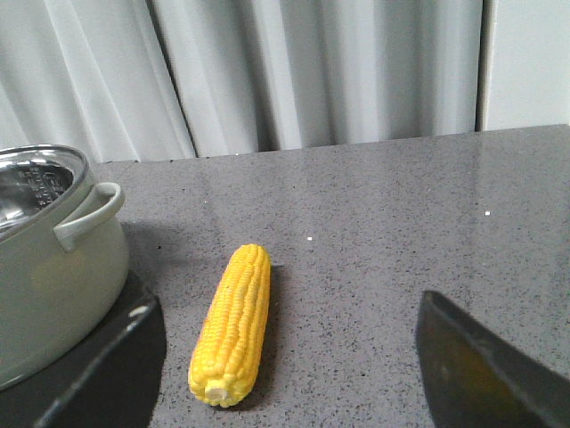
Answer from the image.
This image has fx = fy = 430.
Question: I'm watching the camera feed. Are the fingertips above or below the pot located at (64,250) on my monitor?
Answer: below

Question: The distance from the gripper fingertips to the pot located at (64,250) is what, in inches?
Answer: 12 inches

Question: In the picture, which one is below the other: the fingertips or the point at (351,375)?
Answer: the point at (351,375)

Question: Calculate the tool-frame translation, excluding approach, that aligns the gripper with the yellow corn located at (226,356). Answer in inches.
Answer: 2 inches to the left, then 5 inches down

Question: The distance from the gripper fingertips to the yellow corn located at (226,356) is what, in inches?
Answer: 8 inches

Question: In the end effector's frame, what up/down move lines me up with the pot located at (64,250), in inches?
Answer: 3 inches down

